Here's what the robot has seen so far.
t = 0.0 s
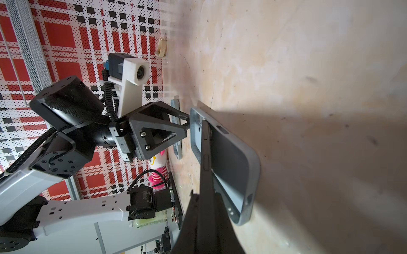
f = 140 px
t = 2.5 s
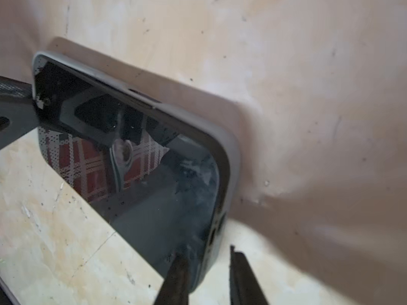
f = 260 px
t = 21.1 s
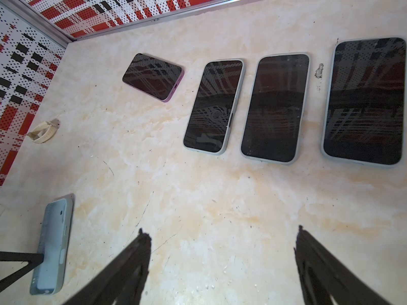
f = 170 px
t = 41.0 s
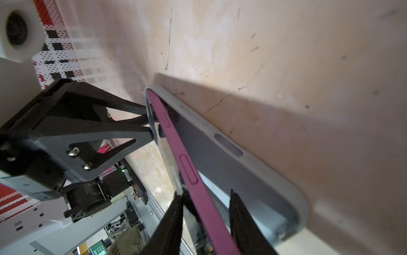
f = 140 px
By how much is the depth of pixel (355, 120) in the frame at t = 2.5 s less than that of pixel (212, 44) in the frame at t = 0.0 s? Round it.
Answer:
3 in
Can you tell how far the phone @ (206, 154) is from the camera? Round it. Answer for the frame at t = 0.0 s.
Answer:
4 in
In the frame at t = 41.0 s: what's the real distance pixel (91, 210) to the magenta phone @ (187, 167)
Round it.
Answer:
16 in
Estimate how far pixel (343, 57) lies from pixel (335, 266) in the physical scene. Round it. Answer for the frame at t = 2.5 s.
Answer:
3 in
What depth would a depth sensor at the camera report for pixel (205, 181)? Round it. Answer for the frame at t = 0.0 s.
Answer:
3 in
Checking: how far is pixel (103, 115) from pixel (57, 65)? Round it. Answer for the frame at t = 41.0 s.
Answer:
20 in
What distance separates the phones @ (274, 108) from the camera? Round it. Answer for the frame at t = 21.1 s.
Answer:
9 in
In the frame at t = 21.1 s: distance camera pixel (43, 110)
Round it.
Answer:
22 in
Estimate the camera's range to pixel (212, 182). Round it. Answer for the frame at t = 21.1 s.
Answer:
10 in
